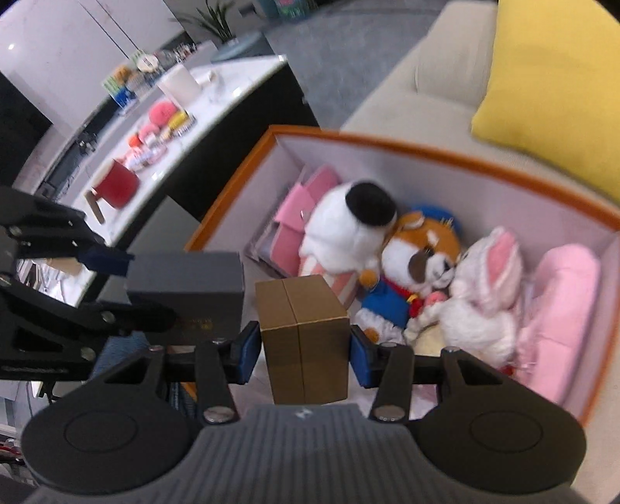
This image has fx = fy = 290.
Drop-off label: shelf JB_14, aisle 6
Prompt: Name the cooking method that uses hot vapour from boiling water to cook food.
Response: Steaming

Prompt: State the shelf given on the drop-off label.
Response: The shelf on the label is JB_14.

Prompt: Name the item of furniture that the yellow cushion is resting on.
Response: The beige sofa

Prompt: What's the distance from my viewpoint to the fox plush seen at (422, 264)? I need it in metres. Just the number.
Response: 0.199

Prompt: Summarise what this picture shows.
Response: A black gripper holds a small brown box above an open bin of plush toys, with a sofa and a cluttered white counter in the background.

Prompt: How far back from the lens is the white plush seen at (345, 229)? I need it in metres. Just the number.
Response: 0.218

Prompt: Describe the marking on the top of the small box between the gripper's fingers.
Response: A thin straight line runs across the top of the box.

